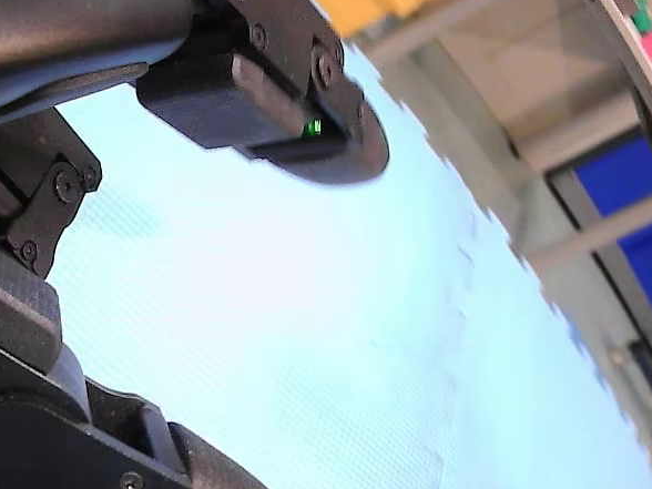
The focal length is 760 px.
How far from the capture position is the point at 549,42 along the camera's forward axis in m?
2.183

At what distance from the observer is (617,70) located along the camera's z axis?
2162 mm

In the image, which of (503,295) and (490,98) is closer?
(503,295)

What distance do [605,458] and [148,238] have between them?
493mm

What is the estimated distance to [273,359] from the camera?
0.335m

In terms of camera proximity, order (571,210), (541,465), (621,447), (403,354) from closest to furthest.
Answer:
(403,354) < (541,465) < (621,447) < (571,210)

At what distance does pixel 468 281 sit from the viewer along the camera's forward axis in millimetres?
517

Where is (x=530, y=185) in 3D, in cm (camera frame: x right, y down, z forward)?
(67.5, -19.8, 236.9)

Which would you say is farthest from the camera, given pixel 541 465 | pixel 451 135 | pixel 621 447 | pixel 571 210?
pixel 571 210

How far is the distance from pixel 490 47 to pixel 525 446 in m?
1.963

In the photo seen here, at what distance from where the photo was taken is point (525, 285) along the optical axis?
600mm

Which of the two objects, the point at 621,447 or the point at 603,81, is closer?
the point at 621,447

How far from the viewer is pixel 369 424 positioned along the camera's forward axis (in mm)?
369

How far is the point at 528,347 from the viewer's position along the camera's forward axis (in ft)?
1.827

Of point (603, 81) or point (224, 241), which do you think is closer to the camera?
point (224, 241)

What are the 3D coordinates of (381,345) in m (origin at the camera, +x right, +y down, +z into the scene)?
(0.030, 0.054, 0.404)

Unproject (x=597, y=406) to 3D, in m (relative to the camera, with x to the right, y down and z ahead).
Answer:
(0.257, 0.147, 0.641)

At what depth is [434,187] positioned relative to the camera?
53.1cm

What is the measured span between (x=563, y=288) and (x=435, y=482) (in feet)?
6.705

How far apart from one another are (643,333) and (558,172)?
2.886 feet

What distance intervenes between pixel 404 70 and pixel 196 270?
173.8 centimetres

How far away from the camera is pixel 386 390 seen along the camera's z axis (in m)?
0.391

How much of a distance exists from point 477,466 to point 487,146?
186.5cm
